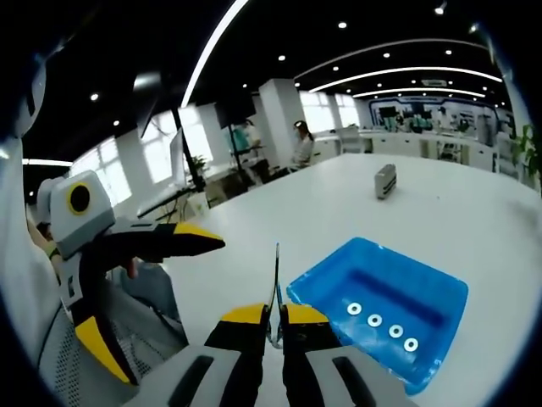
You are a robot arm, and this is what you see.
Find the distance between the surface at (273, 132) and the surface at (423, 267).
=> approximately 461 centimeters
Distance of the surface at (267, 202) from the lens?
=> approximately 59 centimeters
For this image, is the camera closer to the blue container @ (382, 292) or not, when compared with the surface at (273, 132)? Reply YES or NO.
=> YES
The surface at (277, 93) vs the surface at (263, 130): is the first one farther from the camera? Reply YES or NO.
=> NO
